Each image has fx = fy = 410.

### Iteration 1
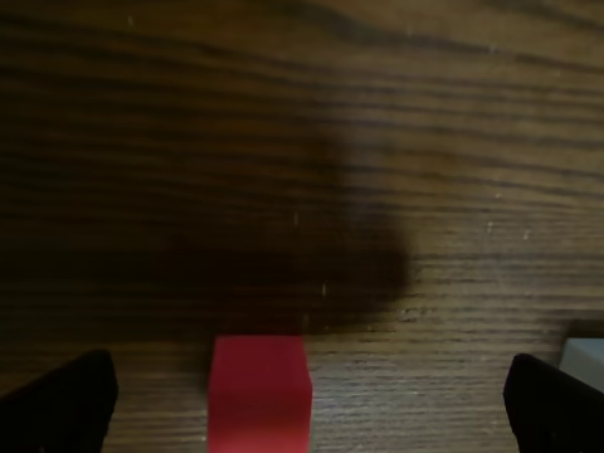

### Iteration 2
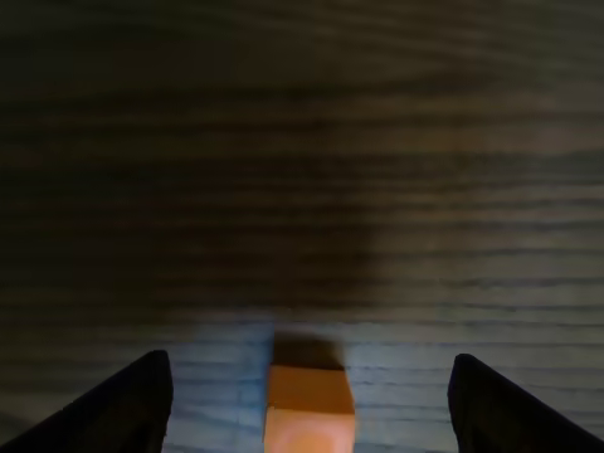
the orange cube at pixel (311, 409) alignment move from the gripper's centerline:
right: 0 centimetres, down: 3 centimetres
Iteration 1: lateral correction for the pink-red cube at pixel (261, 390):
left
